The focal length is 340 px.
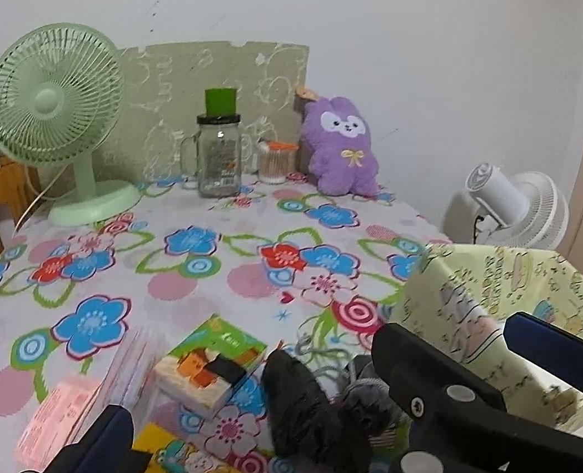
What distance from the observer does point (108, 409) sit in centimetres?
8.6

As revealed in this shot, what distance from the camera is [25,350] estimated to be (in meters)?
0.234

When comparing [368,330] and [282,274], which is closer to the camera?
[368,330]

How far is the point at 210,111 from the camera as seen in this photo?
0.516 metres

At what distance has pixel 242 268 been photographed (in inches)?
14.75

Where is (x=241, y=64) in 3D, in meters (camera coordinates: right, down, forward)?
(-0.089, -0.343, 0.606)

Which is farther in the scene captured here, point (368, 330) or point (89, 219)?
point (89, 219)

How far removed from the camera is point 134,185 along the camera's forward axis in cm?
63.1

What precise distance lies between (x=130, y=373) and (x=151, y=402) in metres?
0.026

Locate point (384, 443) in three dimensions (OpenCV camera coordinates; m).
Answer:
(0.066, 0.136, 0.195)

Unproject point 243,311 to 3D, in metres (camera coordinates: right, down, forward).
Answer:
(-0.044, 0.070, 0.311)

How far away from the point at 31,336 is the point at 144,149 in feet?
1.514

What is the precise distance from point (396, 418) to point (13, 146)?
1.804 ft

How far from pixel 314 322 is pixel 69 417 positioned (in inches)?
8.74

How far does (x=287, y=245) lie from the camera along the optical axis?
1.420ft

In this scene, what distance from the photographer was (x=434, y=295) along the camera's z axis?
0.729ft

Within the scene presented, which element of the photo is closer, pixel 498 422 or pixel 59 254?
pixel 498 422

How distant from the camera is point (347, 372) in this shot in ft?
0.746

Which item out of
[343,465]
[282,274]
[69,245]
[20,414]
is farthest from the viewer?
[69,245]

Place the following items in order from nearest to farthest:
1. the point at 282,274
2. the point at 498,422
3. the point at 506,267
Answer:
the point at 498,422, the point at 506,267, the point at 282,274

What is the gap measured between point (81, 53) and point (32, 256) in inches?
11.30

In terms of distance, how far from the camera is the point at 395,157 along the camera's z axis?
0.786 meters

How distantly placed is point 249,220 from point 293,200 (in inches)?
4.38
